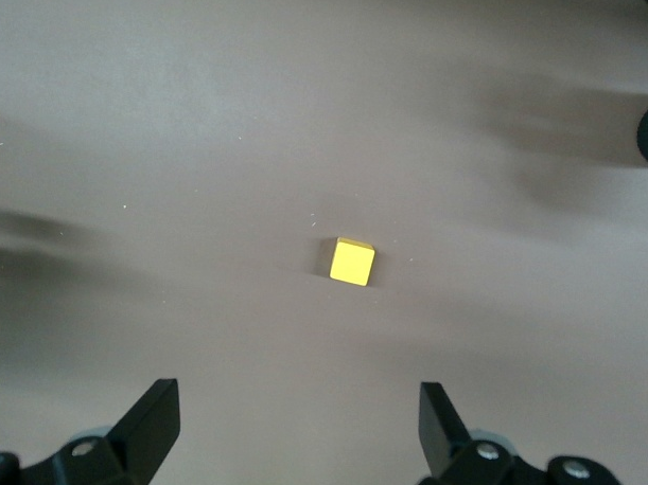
Input: If I'm looking through this camera, how far away is the block near x=352, y=263, in cm?
Output: Approximately 53.8 centimetres
Input: Measure how far the point at x=390, y=293 and the block near x=352, y=263 are from each other. Report lengths in cm.
Output: Approximately 9.2 centimetres
Input: Find the depth of the point at x=234, y=179. Report lengths in cm.
Output: Approximately 57.2 centimetres
Input: Compute the depth of the point at x=512, y=382 in camera coordinates. Report lengths in cm.
Output: Approximately 60.7 centimetres
